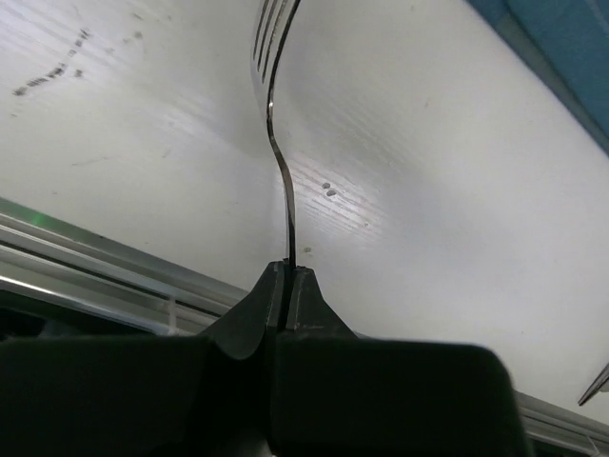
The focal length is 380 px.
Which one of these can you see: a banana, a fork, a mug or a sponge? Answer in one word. Fork
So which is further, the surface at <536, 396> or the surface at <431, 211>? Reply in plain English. The surface at <536, 396> is the more distant one.
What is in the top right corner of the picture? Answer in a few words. A blue cloth
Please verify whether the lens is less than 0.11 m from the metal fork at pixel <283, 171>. No
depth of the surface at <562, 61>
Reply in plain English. The surface at <562, 61> sits about 0.156 m away.
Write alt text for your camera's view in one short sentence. A dark gripper holds a metal fork by its handle above a scuffed white surface.
